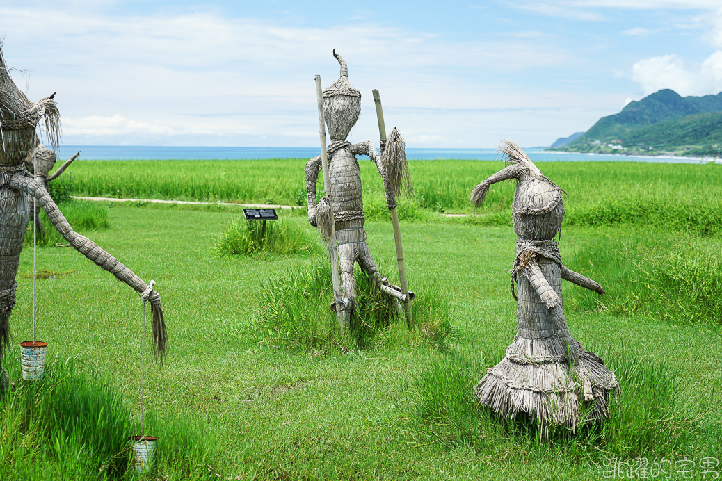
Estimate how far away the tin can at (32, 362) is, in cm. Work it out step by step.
Opposite edges: (33, 340), (33, 380)
Physical span ≈ 20.9 cm
Apparent span = 380 - 340 = 40 px
Focal length ≈ 610 px
Depth = focal length × physical span / apparent span = 610 × 20.9 / 40 = 318.7 cm
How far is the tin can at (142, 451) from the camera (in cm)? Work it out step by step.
Opposite edges: (144, 435), (144, 472)
Physical span ≈ 18.4 cm
Apparent span = 472 - 435 = 37 px
Depth = focal length × physical span / apparent span = 610 × 18.4 / 37 = 303.4 cm
